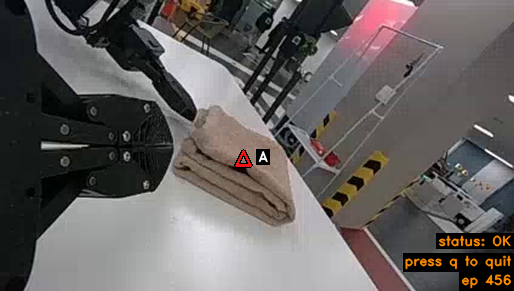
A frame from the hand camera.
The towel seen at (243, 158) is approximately 16.5 centimeters in width.
